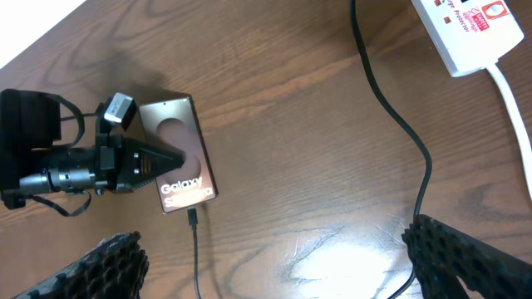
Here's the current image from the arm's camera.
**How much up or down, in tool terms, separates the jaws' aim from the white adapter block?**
Up: 72 millimeters.

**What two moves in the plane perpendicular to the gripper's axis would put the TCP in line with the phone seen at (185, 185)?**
Left: 118 millimeters / down: 147 millimeters.

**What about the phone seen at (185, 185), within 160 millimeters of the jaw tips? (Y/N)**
N.

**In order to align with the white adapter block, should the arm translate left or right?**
Right.

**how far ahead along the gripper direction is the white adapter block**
231 millimeters.

